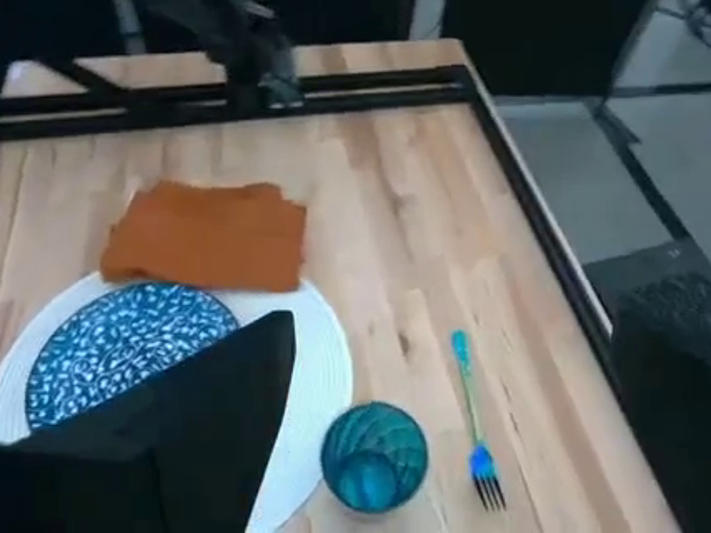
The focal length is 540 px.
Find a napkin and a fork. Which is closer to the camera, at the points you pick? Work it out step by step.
Napkin: at (210, 239), depth: about 69.1 cm
Fork: at (482, 460), depth: about 55.0 cm
Compare the depths: 55.0 < 69.1
Answer: fork
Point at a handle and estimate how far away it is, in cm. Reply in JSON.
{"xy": [458, 340], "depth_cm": 64.1}
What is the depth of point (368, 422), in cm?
47.5
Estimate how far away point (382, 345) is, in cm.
63.1
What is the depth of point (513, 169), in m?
0.83
